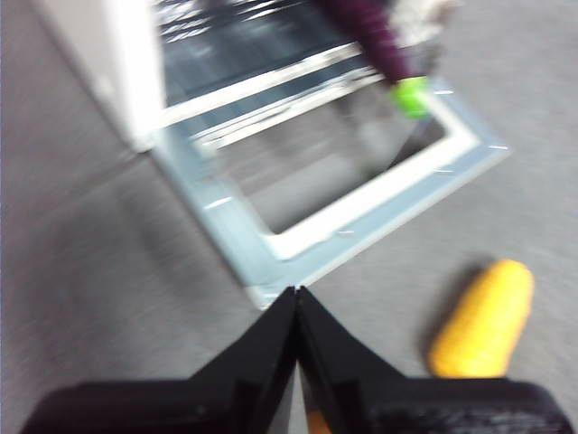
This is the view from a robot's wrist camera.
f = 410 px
> Which is farther out, the point at (227, 361) or the point at (153, 354)?
the point at (153, 354)
> How far into the scene is the point at (128, 182), counting from the camera?
34.5 cm
> How much distance separates the camera from the point at (526, 123)?
49.6 cm
> Which is further into the scene, the point at (344, 224) or the point at (372, 98)?
the point at (372, 98)
> Work out how far the point at (381, 49) is from the camera's viewpoint.
34.0 cm
